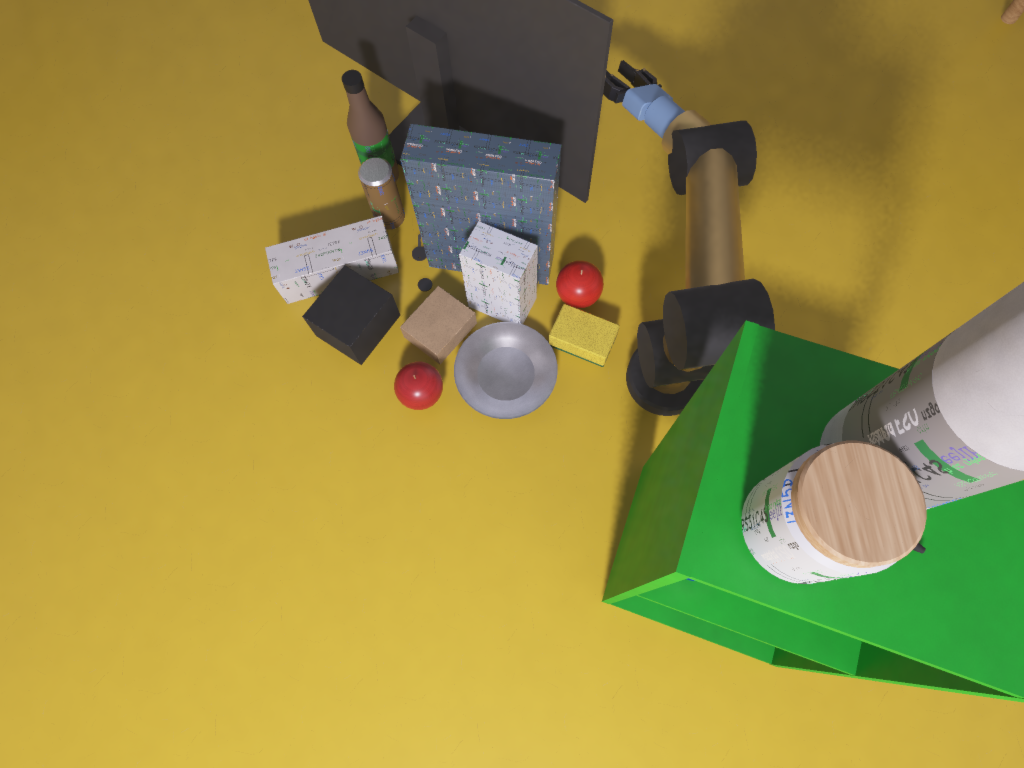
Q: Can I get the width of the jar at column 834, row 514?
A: approximately 0.078 m
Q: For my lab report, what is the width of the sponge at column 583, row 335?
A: approximately 0.094 m
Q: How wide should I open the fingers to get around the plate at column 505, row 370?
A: approximately 0.162 m
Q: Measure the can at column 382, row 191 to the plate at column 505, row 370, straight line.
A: approximately 0.343 m
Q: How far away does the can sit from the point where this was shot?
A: approximately 1.103 m
